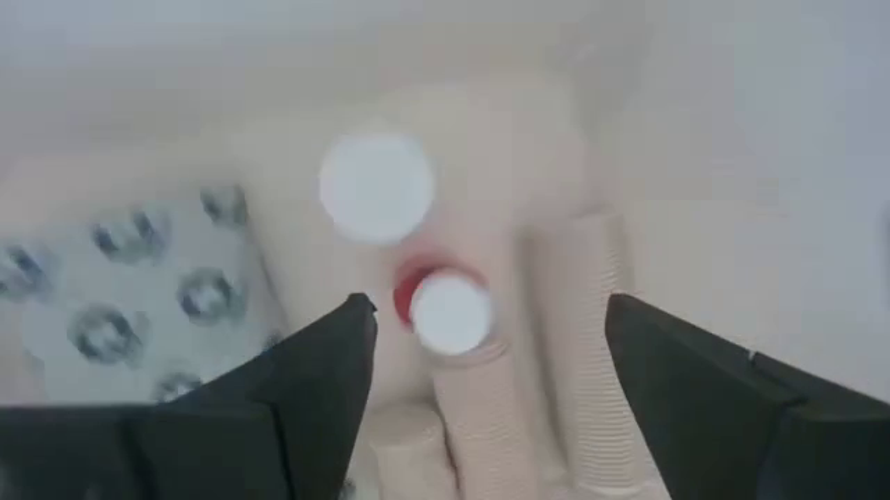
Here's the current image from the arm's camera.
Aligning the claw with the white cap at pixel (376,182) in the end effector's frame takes 0.037 meters to the left and 0.019 meters up.
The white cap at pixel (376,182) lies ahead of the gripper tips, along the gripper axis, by 0.072 meters.
